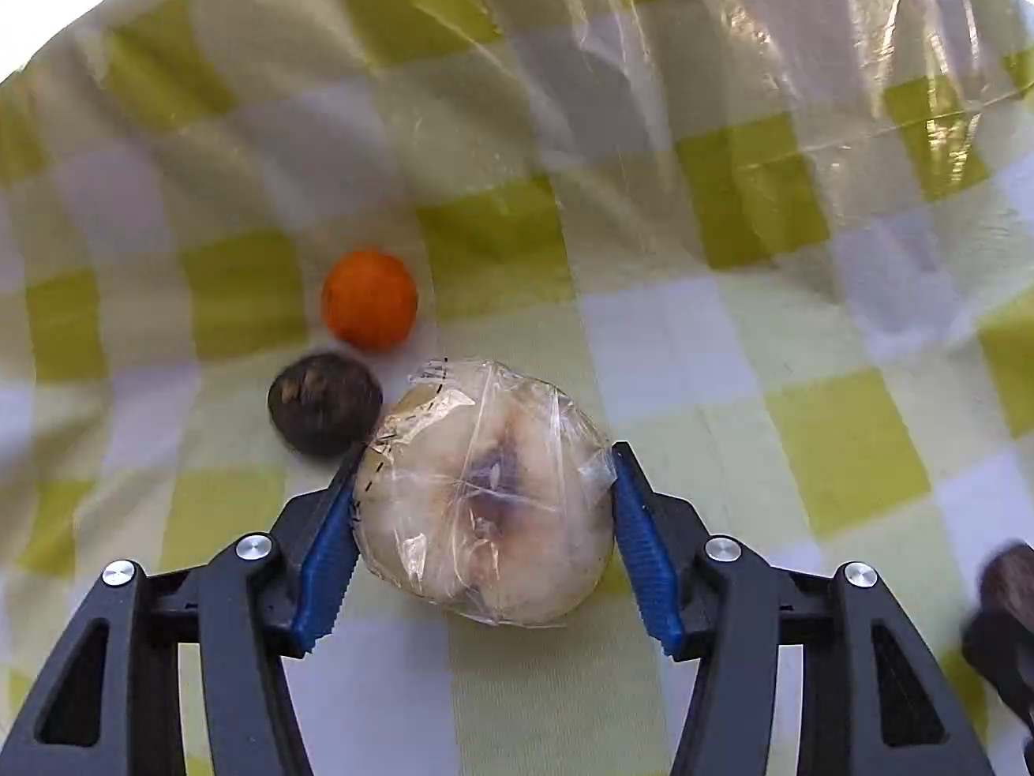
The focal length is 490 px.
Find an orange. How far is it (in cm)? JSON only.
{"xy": [370, 300], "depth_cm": 18.2}
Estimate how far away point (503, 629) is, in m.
0.123
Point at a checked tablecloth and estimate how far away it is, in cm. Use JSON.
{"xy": [848, 442], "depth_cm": 13.7}
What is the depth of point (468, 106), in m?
0.169
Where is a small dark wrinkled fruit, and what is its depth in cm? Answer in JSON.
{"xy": [324, 402], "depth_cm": 15.9}
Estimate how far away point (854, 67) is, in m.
0.147
